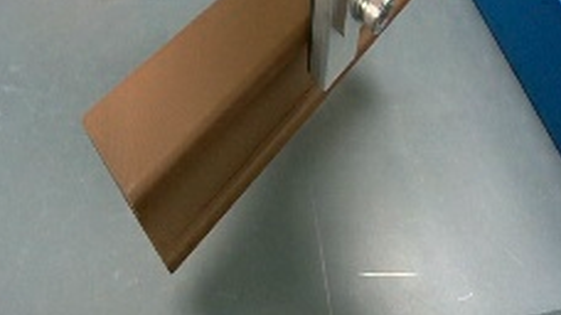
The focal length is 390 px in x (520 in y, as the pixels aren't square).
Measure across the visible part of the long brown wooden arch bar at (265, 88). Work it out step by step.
Physical size ≈ 5.1 cm
Edges: (198, 21), (302, 125)
Size in pixels = √((302 − 198)² + (125 − 21)²) = 147 px
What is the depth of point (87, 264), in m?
0.200
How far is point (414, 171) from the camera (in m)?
0.215
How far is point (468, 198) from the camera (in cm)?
20.7
